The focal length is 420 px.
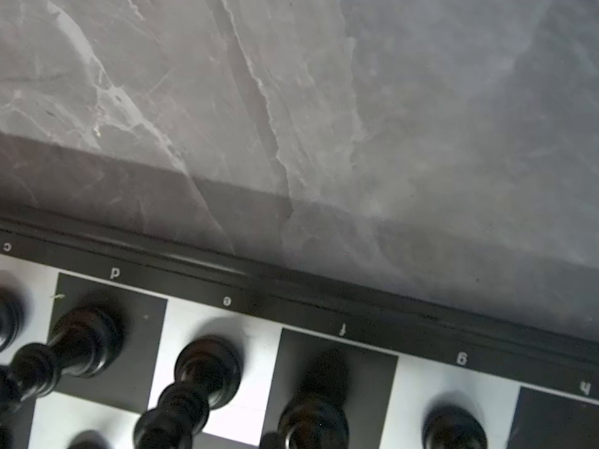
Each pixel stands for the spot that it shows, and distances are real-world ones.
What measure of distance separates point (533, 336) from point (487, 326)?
13mm

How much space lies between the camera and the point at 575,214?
0.137 m

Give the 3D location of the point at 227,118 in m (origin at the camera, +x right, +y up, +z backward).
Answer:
(-0.025, 0.034, -0.143)

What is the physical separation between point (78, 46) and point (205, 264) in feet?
0.289

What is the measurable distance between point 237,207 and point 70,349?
63 millimetres

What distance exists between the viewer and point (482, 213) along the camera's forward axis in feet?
0.456

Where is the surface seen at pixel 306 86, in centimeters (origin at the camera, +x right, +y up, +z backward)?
(0.2, 4.4, -14.1)

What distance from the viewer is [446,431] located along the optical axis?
0.115 m

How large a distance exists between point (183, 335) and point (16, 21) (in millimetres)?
120

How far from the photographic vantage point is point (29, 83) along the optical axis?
147mm

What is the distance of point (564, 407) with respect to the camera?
0.398 feet

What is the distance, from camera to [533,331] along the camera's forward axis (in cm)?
12.0

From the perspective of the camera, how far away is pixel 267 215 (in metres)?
0.144

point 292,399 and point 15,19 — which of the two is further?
point 15,19

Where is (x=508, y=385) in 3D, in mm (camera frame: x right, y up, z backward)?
(61, -44, -122)

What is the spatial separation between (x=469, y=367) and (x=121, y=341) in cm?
10.4

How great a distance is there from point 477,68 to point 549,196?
0.046 meters

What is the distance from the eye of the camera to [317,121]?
0.141 meters

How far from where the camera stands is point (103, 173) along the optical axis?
0.483 ft
